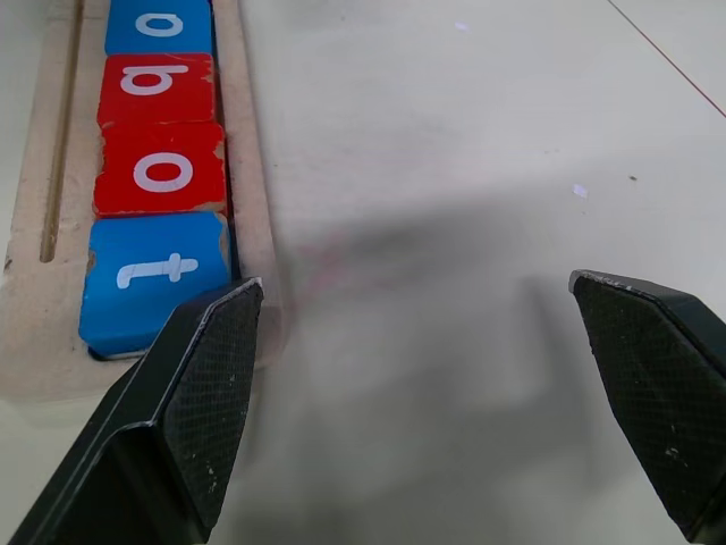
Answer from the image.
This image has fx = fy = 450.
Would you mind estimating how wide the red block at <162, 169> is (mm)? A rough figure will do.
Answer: About 29 mm.
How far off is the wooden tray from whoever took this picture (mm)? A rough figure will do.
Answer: About 92 mm.
